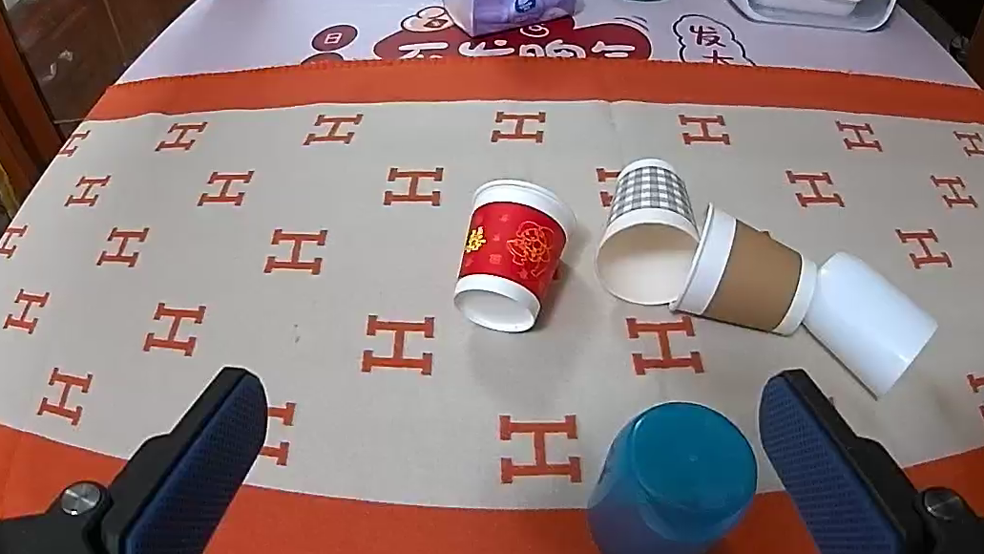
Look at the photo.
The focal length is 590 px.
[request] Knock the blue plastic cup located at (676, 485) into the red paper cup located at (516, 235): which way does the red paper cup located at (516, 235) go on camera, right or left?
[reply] Left
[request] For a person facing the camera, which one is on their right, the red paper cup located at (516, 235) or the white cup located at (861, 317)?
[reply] The red paper cup
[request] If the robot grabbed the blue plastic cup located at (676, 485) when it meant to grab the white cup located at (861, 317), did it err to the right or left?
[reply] Left
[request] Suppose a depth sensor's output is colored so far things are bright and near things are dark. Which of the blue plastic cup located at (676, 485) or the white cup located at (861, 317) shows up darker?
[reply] The blue plastic cup
